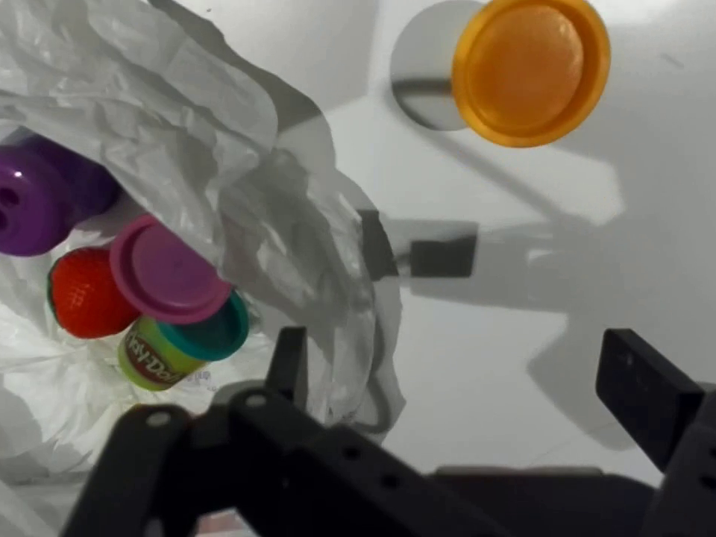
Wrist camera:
Input: How far does the spot at pixel (x=503, y=322) sit from the spot at pixel (x=490, y=435)? Give it in inches.
Output: 3.2 in
Input: Ranking the spot at pixel (x=490, y=435) and the spot at pixel (x=188, y=291) by distance from the camera, which comes out farther?
Output: The spot at pixel (x=490, y=435)
Input: The spot at pixel (x=498, y=118) closer than 5 in to the lens? True or false?
Output: False
Input: How far away from the viewer does the spot at pixel (x=712, y=459) sit? Give it in inches.
Output: 3.6 in
